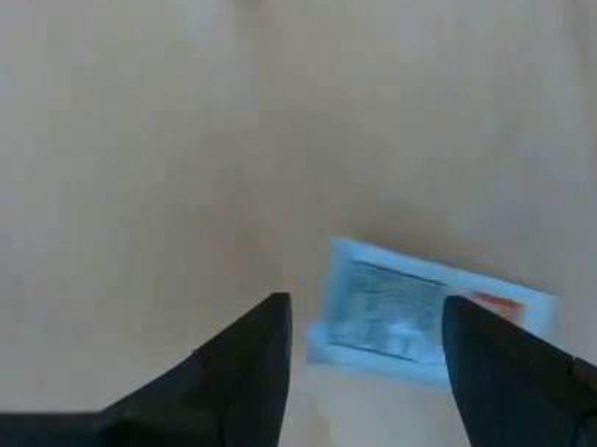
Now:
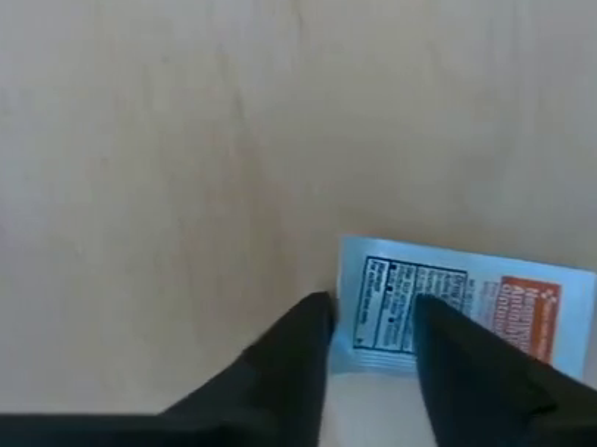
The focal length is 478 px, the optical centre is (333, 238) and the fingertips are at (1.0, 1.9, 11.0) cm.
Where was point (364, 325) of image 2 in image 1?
[345, 324]
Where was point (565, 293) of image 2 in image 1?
[527, 312]
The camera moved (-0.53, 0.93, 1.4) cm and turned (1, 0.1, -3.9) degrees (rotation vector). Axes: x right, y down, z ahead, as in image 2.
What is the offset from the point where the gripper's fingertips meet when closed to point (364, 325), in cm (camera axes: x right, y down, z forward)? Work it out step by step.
Same point in image 1: (345, 324)
Lens distortion: small
Without the rotation = (345, 324) rotated by (-1, -0.1, 3.9) degrees = (338, 333)
Parallax in x = 338 - 364 = -26 px
Pixels from centre = 338 - 333 = 5 px
Depth = (focal length * move right - pixels from centre * move ahead) / parallax = (478 * (-0.53) - 5 * 1.4) / (-26) = (-253.34 - 7) / (-26) = -260.34 / (-26) = 10.0 cm
Right of the camera = (x - centre x) * depth / focal length = (364 - 333) * 10.0 / 478 = 0.6 cm
Down from the camera = (y - centre y) * depth / focal length = (325 - 238) * 10.0 / 478 = 1.8 cm
Offset = (right, down, depth) - fingertips = (0.6, 1.8, 10.0) - (1.0, 1.9, 11.0) = (-0.4, -0.1, -1.0) cm
Between the fingers? yes
